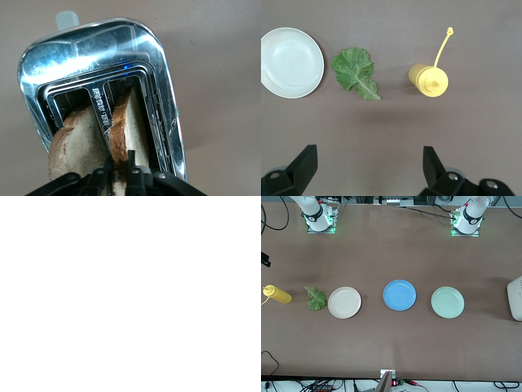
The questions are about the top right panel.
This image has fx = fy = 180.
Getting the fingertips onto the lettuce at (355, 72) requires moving 6.5 cm left, 5.3 cm up and 35.8 cm forward.
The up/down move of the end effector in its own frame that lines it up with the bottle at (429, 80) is 4.6 cm up.
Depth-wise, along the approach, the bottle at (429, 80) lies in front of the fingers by 20.4 cm.
